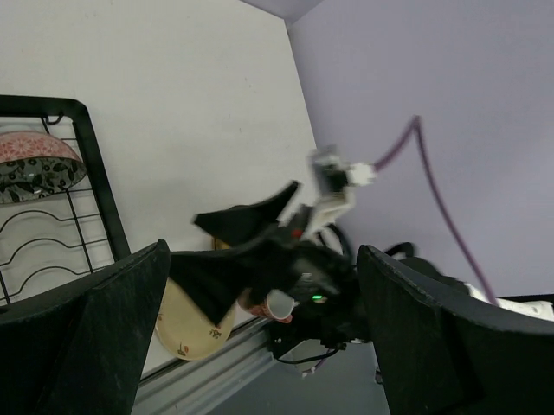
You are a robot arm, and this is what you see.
> From the camera, how far is point (184, 138) (centimetres)? No need to be exact.
about 61 cm
> Could you check which is nearer to the camera, point (214, 202) or point (429, 331)?
point (429, 331)
> Depth of point (151, 313) from the viewer (centimetres)? No need to be exact.
about 13 cm
